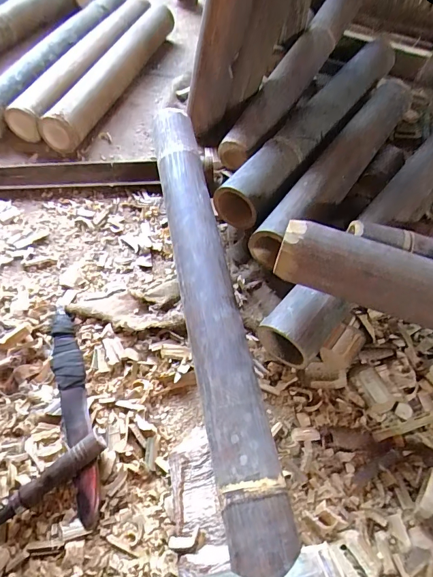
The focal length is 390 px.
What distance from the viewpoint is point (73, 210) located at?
26.04 inches

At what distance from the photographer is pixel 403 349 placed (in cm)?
54.1

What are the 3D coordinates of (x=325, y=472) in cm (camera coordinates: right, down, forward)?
(12.9, 21.8, 46.5)

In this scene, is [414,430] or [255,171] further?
[255,171]

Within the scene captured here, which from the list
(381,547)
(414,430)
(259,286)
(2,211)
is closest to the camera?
(381,547)

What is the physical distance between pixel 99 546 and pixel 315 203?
1.672 feet

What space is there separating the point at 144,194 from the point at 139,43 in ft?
1.39

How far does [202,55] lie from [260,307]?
1.446 ft

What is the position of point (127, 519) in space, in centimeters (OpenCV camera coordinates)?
(-9.9, 25.7, 43.6)

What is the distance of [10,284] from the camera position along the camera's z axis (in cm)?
58.1

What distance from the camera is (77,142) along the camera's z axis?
730 mm

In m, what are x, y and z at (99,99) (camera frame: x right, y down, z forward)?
(-0.229, -0.370, 0.769)

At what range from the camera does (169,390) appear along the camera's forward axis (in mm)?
511

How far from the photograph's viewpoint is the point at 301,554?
1.083 ft

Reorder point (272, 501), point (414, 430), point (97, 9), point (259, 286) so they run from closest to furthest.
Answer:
1. point (272, 501)
2. point (414, 430)
3. point (259, 286)
4. point (97, 9)

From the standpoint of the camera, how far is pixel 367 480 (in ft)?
1.52

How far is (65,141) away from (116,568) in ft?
2.18

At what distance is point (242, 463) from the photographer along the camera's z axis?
0.36 meters

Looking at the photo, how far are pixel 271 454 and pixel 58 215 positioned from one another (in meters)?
0.51

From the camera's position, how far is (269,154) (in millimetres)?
638

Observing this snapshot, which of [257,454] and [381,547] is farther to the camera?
[381,547]

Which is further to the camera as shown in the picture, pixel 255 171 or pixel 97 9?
pixel 97 9

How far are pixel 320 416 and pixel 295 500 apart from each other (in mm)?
101
